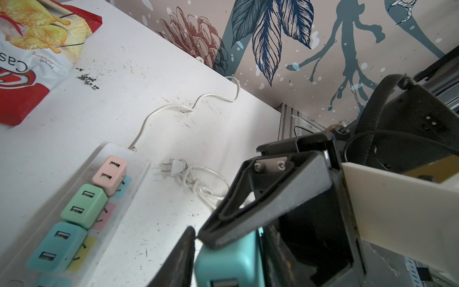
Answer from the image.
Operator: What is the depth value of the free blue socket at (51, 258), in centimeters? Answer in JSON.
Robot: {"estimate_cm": 16.5}
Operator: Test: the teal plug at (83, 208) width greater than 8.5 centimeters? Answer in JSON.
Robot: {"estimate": false}
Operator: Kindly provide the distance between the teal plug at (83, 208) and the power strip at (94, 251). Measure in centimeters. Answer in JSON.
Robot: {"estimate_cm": 6.2}
